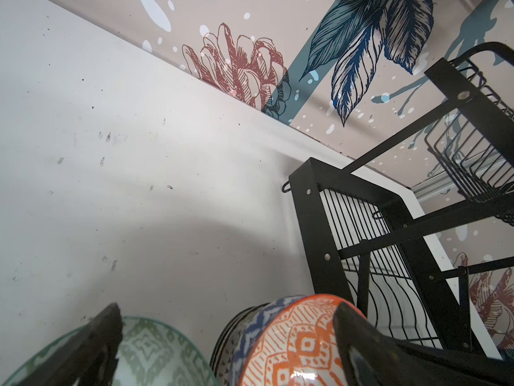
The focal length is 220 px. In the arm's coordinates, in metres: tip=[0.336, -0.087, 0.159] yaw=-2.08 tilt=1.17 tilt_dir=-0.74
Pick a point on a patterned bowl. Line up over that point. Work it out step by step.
Patterned bowl: pixel (295, 354)
Spot straight below the gripper: (150, 337)
Offset right in the picture ≈ 0.063 m
Offset up in the picture ≈ -0.014 m
Picture right, in the arm's axes = (cos(yaw), sin(yaw)) = (cos(-2.08), sin(-2.08)) = (-0.487, -0.873)
Picture up, in the arm's axes = (-sin(yaw), cos(yaw)) = (0.873, -0.487)
Move = offset right * picture right + offset up * picture up = 0.063 * (-0.487, -0.873) + (-0.014) * (0.873, -0.487) = (-0.043, -0.048) m
Goal = tip + move = (0.336, -0.087) + (-0.043, -0.048) = (0.293, -0.135) m
Length of the move = sqrt((-0.043)^2 + (-0.048)^2) = 0.064 m
Lined up before moving (within 0.02 m)? 0.064 >= 0.02, so no
